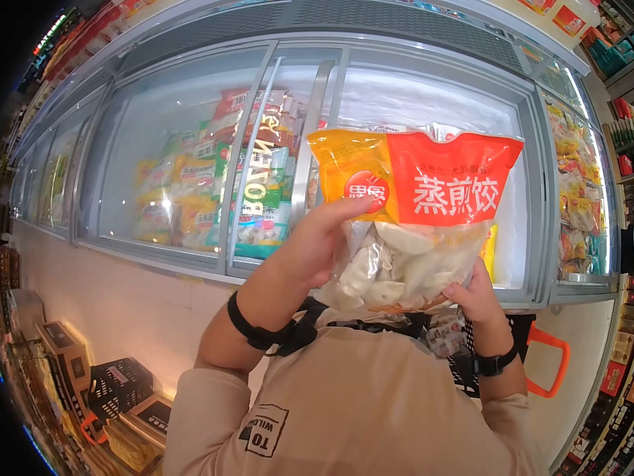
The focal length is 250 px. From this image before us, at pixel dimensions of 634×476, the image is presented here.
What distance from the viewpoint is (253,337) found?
0.909ft

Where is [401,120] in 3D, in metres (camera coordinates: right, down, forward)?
(0.313, -0.462, 0.832)

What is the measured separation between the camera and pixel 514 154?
0.187 meters

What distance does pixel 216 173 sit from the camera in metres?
0.760

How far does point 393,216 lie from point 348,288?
0.088m

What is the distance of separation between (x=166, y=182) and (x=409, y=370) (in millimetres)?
962

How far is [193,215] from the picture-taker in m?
0.872

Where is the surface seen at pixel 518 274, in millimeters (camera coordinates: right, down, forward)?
(578, 102, 527)

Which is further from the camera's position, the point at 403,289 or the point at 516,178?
the point at 516,178

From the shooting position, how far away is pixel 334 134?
23.0cm

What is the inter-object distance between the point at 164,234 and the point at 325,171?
83.6 cm

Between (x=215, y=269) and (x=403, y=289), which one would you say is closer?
(x=403, y=289)

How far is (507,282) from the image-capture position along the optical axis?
0.571 m

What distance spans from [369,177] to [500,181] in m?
0.150

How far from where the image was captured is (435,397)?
21.3 centimetres

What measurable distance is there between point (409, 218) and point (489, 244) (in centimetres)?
65.6

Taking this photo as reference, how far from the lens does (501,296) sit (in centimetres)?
53.2

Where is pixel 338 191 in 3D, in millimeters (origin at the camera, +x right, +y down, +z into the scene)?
(21, -46, 240)

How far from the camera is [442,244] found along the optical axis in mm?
221

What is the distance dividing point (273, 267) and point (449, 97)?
31.03 inches
